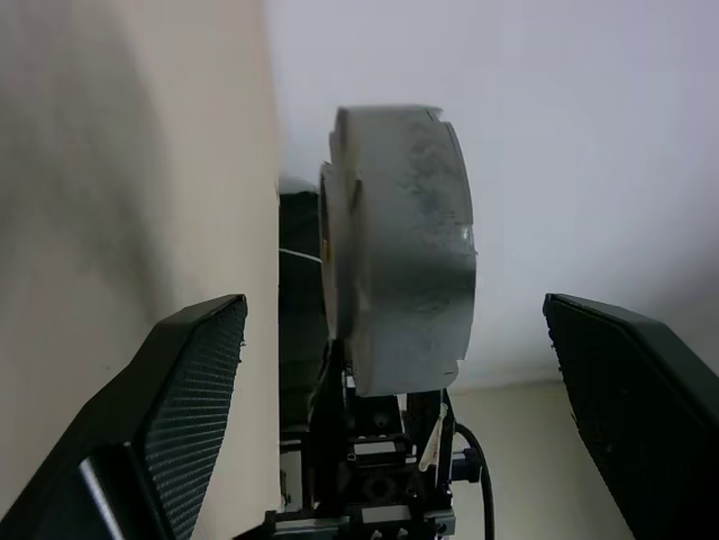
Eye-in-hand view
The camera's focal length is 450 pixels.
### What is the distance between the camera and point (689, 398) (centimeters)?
5.9 centimeters

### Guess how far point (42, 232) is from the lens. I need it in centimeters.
12.3 centimeters

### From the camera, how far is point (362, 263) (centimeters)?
9.8 centimeters

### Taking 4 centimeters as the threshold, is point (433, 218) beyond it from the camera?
Yes

